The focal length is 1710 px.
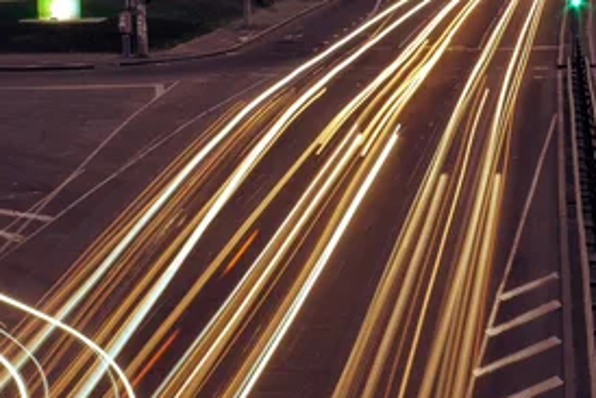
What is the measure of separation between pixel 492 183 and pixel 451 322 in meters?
10.2

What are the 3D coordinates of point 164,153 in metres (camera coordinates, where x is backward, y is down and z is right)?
(-37.15, -0.98, -2.87)

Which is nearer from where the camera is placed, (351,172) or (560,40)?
(351,172)

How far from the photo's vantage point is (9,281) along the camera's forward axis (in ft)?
87.3

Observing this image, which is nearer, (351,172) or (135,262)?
(135,262)

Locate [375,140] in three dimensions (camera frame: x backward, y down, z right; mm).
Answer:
(-38345, -1319, 1733)

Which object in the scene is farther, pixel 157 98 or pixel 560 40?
pixel 560 40

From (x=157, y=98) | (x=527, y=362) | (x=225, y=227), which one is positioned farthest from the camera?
(x=157, y=98)

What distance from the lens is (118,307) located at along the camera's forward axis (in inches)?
978

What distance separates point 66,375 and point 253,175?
13.4 metres

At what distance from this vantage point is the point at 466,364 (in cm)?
2129

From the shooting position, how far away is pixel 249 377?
21.2m

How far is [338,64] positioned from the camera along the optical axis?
5254 cm

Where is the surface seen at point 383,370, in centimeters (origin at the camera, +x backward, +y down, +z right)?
(-2117, 214, 107)

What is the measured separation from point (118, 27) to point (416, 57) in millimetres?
11793

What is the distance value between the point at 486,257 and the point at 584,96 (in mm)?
14575

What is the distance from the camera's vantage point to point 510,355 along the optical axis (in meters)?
21.7

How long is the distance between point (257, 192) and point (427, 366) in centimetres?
1215

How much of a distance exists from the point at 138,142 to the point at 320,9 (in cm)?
3367

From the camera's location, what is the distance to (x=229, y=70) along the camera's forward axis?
169ft

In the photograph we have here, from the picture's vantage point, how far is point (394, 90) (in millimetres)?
46294

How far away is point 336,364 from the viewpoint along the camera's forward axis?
851 inches

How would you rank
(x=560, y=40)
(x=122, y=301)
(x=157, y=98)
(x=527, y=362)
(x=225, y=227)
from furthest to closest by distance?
(x=560, y=40) → (x=157, y=98) → (x=225, y=227) → (x=122, y=301) → (x=527, y=362)
